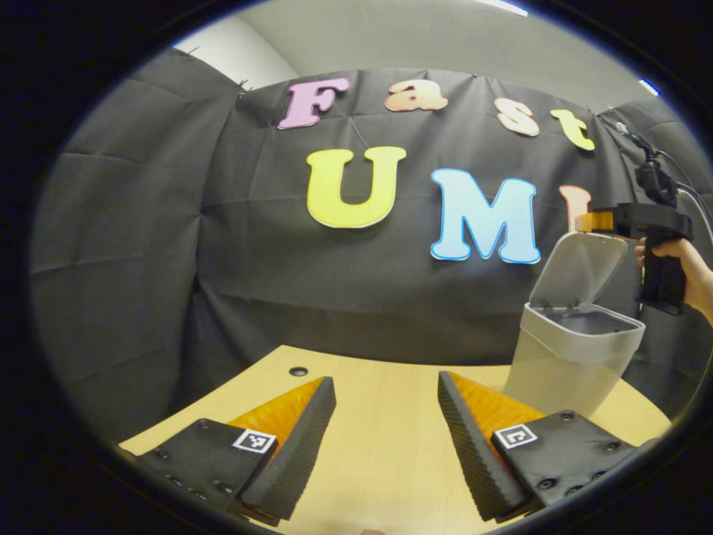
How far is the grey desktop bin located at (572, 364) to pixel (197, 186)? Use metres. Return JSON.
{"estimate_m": 1.270}
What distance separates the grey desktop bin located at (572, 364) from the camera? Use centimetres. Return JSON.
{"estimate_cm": 20.0}
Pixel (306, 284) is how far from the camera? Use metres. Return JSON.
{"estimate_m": 0.736}
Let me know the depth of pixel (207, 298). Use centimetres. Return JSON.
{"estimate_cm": 82.4}
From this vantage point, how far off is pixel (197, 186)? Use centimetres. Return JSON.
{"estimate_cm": 79.4}
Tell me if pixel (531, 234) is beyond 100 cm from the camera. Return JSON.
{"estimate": false}
